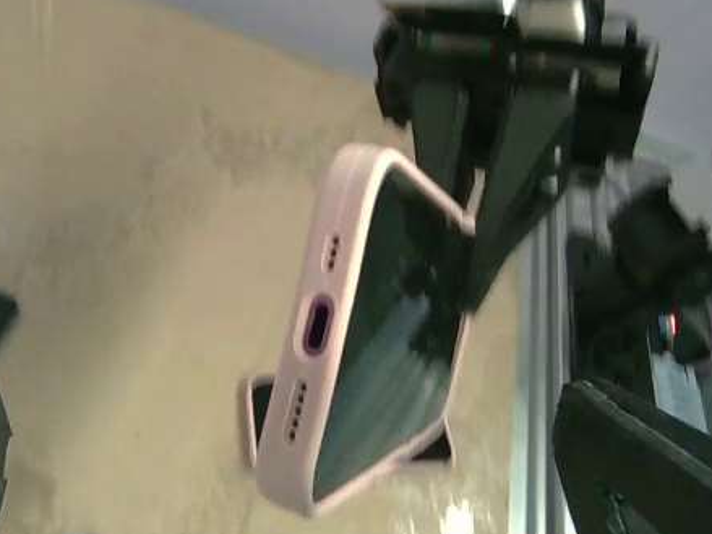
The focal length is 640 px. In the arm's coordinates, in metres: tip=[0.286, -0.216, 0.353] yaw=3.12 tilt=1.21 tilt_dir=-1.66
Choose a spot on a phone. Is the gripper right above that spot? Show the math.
Phone: at (368, 366)
Spot straight below the gripper: (248, 496)
Offset right in the image ~ 0.024 m
Offset up in the image ~ 0.027 m
Image right, in the arm's axes = (cos(yaw), sin(yaw)) = (cos(3.12), sin(3.12)) = (-1.000, 0.022)
Image up, in the arm's axes = (-sin(yaw), cos(yaw)) = (-0.022, -1.000)
Move = offset right * image right + offset up * image up = 0.024 * (-1.000, 0.022) + 0.027 * (-0.022, -1.000) = (-0.025, -0.026) m
New position = tip + move = (0.286, -0.216) + (-0.025, -0.026) = (0.261, -0.242) m
Length of the move = sqrt((-0.025)**2 + (-0.026)**2) = 0.036 m
Lined up (within 0.02 m)? 0.036 >= 0.02, so no
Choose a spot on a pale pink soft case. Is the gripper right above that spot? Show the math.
Pale pink soft case: at (304, 388)
Spot straight below the gripper: (248, 496)
Offset right in the image ~ 0.008 m
Offset up in the image ~ 0.015 m
Image right, in the arm's axes = (cos(yaw), sin(yaw)) = (cos(3.12), sin(3.12)) = (-1.000, 0.022)
Image up, in the arm's axes = (-sin(yaw), cos(yaw)) = (-0.022, -1.000)
Move = offset right * image right + offset up * image up = 0.008 * (-1.000, 0.022) + 0.015 * (-0.022, -1.000) = (-0.008, -0.015) m
New position = tip + move = (0.286, -0.216) + (-0.008, -0.015) = (0.278, -0.231) m
Length of the move = sqrt((-0.008)**2 + (-0.015)**2) = 0.017 m
Lined up (within 0.02 m)? 0.017 < 0.02, so yes
